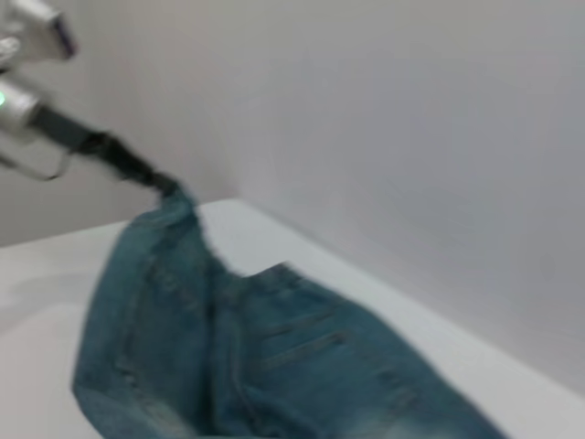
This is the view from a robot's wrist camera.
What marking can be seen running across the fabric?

Raised seam lines

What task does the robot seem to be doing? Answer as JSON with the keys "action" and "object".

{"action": "lifting", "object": "blue garment"}

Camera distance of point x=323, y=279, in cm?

64.4

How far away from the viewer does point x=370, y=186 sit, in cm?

59.4

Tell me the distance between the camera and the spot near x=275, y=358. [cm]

49.6

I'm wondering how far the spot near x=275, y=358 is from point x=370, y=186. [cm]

21.2

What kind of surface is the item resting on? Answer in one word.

Table

